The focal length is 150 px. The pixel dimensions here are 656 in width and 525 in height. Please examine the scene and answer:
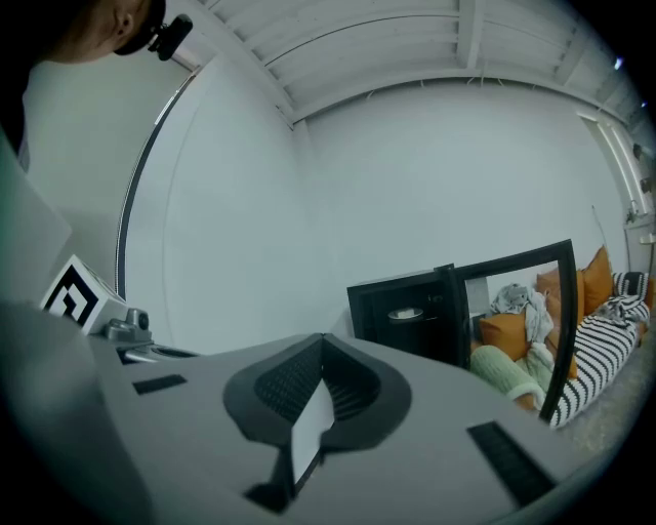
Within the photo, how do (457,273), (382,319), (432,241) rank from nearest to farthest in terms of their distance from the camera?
(457,273) → (382,319) → (432,241)

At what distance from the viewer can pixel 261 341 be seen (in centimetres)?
57.5

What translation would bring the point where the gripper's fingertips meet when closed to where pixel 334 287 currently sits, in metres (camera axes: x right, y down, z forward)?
(0.055, 0.133, 0.964)

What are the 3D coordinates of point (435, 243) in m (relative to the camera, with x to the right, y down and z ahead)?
(0.673, -0.110, 0.856)

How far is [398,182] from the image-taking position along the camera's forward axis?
956mm

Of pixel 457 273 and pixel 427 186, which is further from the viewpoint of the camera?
pixel 427 186

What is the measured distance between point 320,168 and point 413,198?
78.3cm

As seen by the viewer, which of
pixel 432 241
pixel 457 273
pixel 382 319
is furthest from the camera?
pixel 432 241

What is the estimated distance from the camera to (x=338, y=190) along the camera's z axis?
1.121 meters

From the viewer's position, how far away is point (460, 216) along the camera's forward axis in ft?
2.594

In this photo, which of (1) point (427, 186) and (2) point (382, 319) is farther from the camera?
(1) point (427, 186)

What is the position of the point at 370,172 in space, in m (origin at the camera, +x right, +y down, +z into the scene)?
(0.316, -0.653, 1.034)

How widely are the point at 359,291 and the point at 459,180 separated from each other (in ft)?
3.403

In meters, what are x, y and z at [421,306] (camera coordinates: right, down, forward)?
(0.397, 0.190, 0.583)

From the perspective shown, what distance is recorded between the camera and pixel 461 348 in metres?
0.358

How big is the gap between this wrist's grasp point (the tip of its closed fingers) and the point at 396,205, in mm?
1062

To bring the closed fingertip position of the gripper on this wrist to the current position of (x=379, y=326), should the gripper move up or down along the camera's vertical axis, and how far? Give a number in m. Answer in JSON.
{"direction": "down", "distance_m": 0.249}

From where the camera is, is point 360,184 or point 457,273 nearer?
point 457,273

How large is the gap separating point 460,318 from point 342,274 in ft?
2.527

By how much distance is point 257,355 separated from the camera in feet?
0.230

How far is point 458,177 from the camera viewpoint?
2.591 feet

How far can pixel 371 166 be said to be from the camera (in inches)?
40.63

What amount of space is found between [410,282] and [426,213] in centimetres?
65.6

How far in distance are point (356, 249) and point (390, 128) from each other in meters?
1.044

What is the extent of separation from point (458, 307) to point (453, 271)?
0.111m

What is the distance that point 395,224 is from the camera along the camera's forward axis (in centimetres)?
96.0
